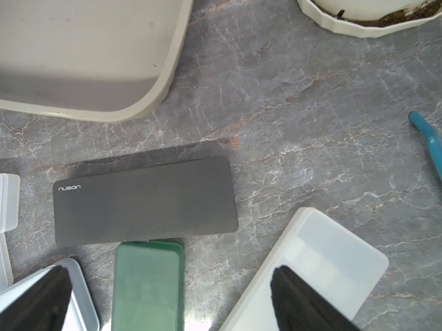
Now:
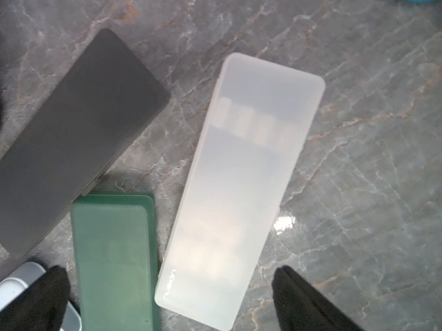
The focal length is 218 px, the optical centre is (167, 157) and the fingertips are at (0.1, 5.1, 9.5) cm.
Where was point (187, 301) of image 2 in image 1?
out of view
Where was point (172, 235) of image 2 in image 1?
out of view
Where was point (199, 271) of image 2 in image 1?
out of view
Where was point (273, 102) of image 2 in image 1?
[340, 259]
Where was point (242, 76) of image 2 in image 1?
[319, 230]
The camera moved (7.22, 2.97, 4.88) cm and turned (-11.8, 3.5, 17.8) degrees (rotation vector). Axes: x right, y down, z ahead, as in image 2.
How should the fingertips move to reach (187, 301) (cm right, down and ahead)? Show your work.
In image 1: out of view, so can't triangulate
Estimated depth: about 18.4 cm
Right of the camera: about 1.7 cm
Down from the camera: about 11.4 cm
Offset = (right, down, depth) - fingertips = (1.7, 11.4, 18.4) - (0.1, 5.1, 9.5) = (1.6, 6.3, 8.9) cm
If I closed now, would that point be between the fingertips? no
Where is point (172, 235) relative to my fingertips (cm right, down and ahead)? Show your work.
In image 1: out of view, so can't triangulate
Estimated depth: about 18.3 cm
Right of the camera: about 0.4 cm
Down from the camera: about 6.2 cm
Offset = (right, down, depth) - fingertips = (0.4, 6.2, 18.3) - (0.1, 5.1, 9.5) = (0.3, 1.1, 8.8) cm
If I closed now, would that point be between the fingertips? no
